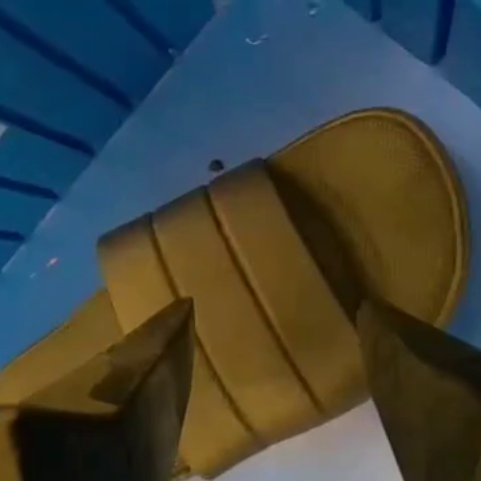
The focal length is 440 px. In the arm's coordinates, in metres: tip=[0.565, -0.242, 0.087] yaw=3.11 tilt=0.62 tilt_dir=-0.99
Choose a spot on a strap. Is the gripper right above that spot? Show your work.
Strap: at (246, 307)
Spot straight below the gripper: (311, 313)
Error right in the image ≈ -0.020 m
Error up in the image ≈ 0.001 m
Image right, in the arm's axes = (cos(yaw), sin(yaw)) = (cos(3.11), sin(3.11)) = (-1.000, 0.032)
Image up, in the arm's axes = (-sin(yaw), cos(yaw)) = (-0.032, -1.000)
Move = error right × image right + error up × image up = -0.020 × (-1.000, 0.032) + 0.001 × (-0.032, -1.000) = (0.020, -0.002) m
Target = tip + move = (0.565, -0.242) + (0.020, -0.002) = (0.585, -0.244) m
Length of the move = √(0.020² + (-0.002)²) = 0.02010 m
Lined up (within 0.02 m)? 0.02010 ≥ 0.02, so no
